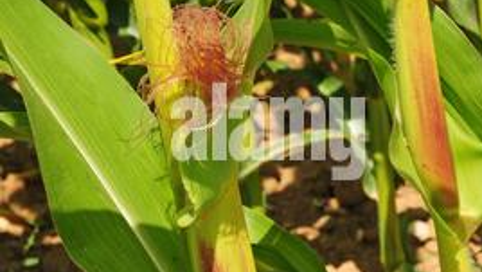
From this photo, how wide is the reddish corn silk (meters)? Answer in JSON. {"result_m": 0.05}
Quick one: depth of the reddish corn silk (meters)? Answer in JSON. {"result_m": 1.55}
